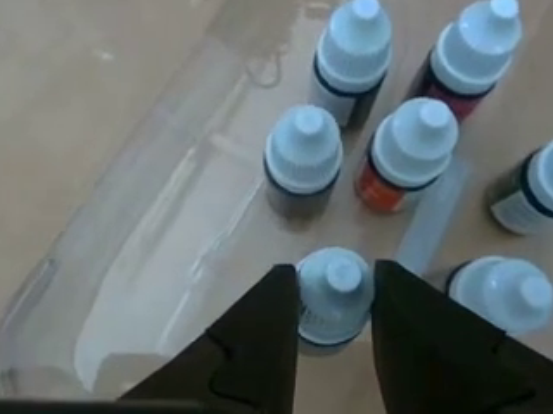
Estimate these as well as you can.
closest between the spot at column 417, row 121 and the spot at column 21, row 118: the spot at column 417, row 121
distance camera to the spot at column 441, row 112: 4 in
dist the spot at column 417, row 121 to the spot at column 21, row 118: 5 in
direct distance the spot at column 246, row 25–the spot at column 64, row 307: 4 in
